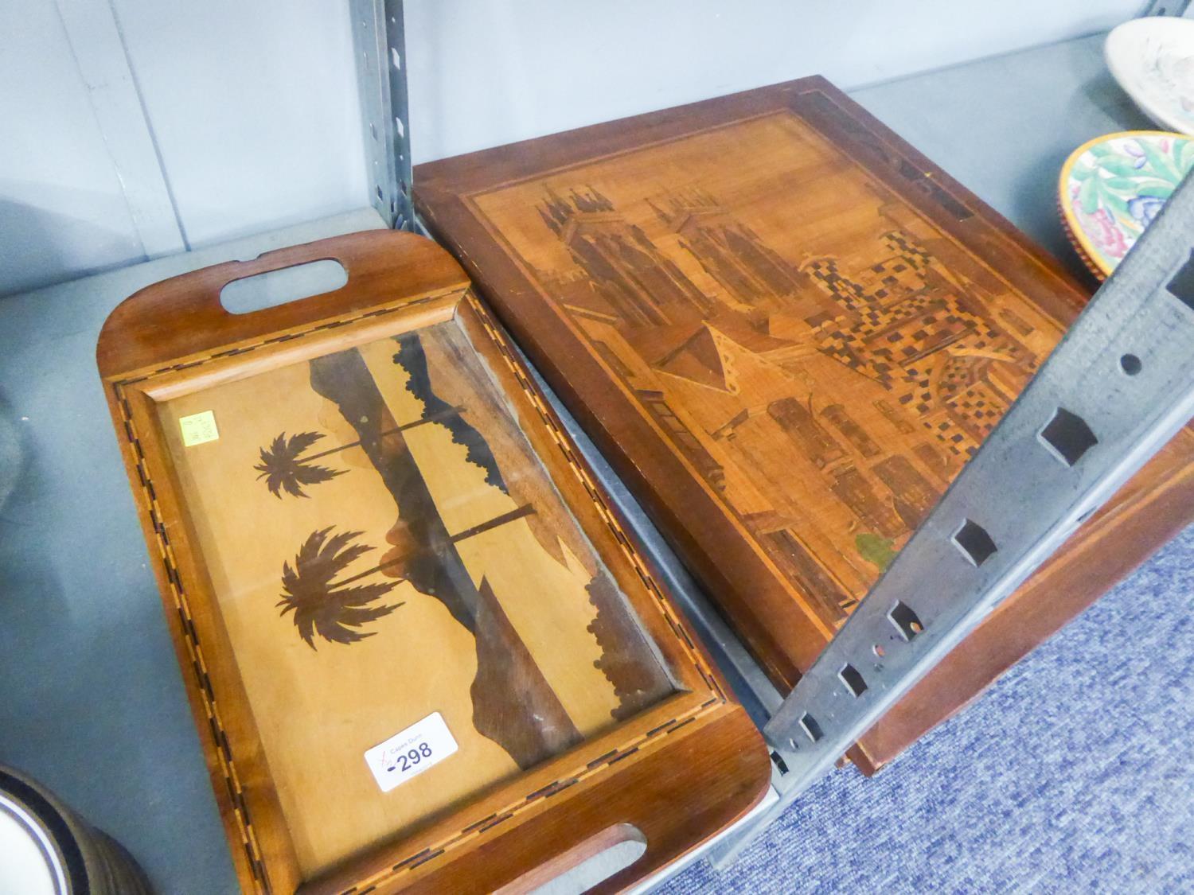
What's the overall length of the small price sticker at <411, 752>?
around 4.0 cm
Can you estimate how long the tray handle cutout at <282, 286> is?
around 8.5 cm
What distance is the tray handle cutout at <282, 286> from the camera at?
around 69.6 cm
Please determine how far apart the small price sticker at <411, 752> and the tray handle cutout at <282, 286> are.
around 34.1 cm
